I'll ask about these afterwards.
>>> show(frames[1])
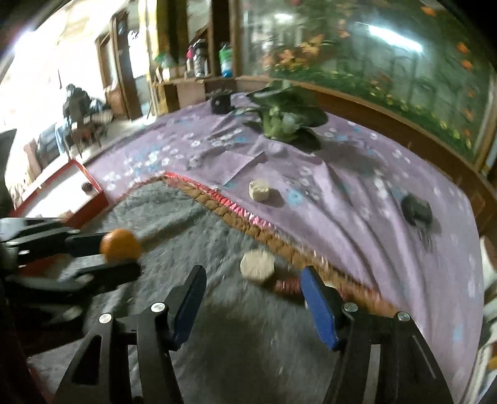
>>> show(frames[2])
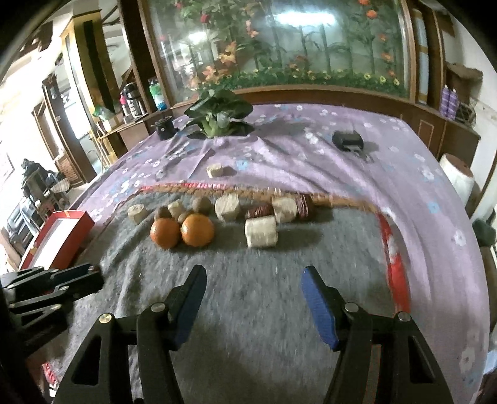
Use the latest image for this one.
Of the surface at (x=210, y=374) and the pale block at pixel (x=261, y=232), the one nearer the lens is the surface at (x=210, y=374).
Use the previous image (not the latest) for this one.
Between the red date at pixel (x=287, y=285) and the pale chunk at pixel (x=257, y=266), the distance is 0.029 m.
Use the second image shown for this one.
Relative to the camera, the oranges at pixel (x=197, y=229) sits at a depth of 0.179 m.
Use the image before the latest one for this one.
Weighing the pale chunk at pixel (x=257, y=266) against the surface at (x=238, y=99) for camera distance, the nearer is the pale chunk at pixel (x=257, y=266).
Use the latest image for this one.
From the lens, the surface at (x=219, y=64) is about 0.958 m away.
